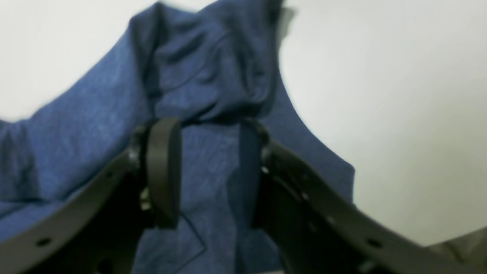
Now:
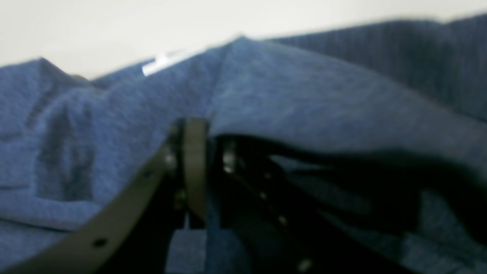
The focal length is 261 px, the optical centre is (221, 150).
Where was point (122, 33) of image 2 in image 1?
[47, 87]
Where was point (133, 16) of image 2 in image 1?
[52, 75]
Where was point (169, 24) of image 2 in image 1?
[72, 73]
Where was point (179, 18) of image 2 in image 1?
[77, 68]
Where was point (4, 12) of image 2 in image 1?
out of view
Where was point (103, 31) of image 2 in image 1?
[36, 90]
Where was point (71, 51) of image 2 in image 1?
[18, 109]
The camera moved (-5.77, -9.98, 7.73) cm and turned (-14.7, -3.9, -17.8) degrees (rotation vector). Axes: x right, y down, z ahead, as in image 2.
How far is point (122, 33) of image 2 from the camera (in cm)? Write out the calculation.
Same point in image 1: (47, 87)
Lens distortion: small
Corrected for the turn = (47, 87) rotated by (14.7, 3.9, 17.8) degrees = (91, -39)
Parallax in y = -39 - 33 = -72 px
Pixels from centre = -39 - 150 = -189 px
Depth = (focal length · move down - pixels from centre · move ahead) / parallax = (261 · (-9.98) - (-189) · 7.73) / (-72) = (-2604.78 - (-1460.97)) / (-72) = -1143.81 / (-72) = 15.9 cm
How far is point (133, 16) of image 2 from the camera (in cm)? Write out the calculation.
Same point in image 1: (52, 75)
Lens distortion: small
Corrected for the turn = (52, 75) rotated by (14.7, 3.9, 17.8) degrees = (99, -53)
Parallax in y = -53 - 16 = -69 px
Pixels from centre = -53 - 150 = -203 px
Depth = (focal length · move down - pixels from centre · move ahead) / parallax = (261 · (-9.98) - (-203) · 7.73) / (-69) = (-2604.78 - (-1569.19)) / (-69) = -1035.59 / (-69) = 15.0 cm
